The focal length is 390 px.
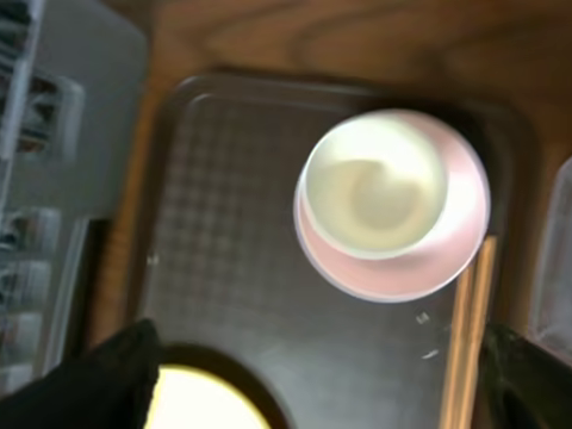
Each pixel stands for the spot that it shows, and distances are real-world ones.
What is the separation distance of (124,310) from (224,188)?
139 millimetres

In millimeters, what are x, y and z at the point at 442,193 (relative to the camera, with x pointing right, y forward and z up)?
(81, 193, 11)

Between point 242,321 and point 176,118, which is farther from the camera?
point 176,118

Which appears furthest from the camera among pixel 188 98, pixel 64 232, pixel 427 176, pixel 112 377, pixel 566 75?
pixel 188 98

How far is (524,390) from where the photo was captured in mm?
67

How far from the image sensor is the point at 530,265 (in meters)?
0.255

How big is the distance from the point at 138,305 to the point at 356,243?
0.222 meters

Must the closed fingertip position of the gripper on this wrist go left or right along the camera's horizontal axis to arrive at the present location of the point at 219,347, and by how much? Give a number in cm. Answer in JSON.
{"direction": "left", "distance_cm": 6.0}

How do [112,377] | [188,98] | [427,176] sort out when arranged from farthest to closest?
1. [188,98]
2. [427,176]
3. [112,377]

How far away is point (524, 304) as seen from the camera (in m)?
0.255

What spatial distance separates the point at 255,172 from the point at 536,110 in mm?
215

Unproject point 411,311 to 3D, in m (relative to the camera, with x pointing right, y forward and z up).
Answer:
(0.093, 0.278, -0.071)

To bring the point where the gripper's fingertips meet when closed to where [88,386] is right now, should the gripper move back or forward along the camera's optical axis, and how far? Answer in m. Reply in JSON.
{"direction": "back", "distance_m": 0.025}

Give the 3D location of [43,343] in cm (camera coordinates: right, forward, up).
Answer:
(-18.9, 31.7, -10.1)

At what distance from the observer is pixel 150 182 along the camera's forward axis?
0.346m

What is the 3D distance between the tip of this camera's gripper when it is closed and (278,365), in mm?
227

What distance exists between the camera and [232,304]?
0.319 m

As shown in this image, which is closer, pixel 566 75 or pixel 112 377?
pixel 112 377

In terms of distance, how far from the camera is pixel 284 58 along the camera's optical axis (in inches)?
12.50

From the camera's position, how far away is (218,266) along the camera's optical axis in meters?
0.324

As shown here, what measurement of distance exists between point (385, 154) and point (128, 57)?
250 mm

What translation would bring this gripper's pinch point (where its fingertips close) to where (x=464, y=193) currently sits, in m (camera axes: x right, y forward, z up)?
(0.105, 0.140, 0.047)

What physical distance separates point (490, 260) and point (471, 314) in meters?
0.040

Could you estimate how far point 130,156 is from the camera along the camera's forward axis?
35.5 cm

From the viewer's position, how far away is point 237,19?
1.087 ft

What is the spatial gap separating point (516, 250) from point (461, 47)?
15.5cm

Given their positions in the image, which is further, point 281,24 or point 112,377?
point 281,24
